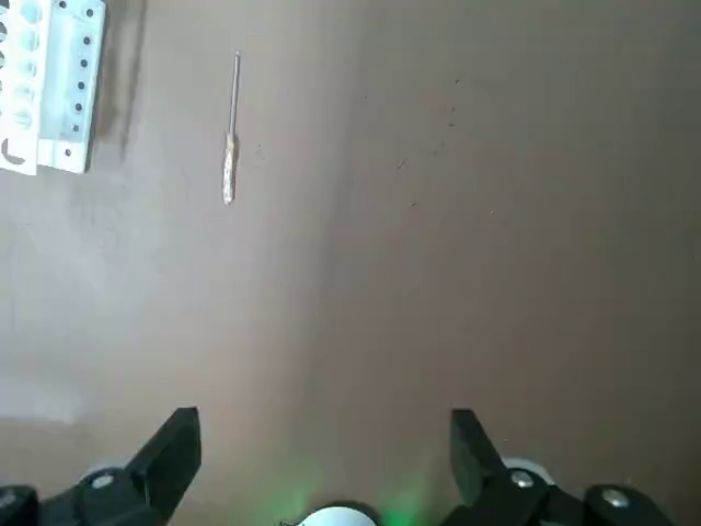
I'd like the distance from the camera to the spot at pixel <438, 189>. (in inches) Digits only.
23.1
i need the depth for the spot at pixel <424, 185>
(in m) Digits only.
0.586
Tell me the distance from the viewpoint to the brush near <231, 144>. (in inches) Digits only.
22.6
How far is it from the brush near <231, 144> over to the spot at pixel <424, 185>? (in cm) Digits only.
26.9
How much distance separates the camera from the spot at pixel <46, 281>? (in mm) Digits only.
615
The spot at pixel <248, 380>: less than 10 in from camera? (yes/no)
No.
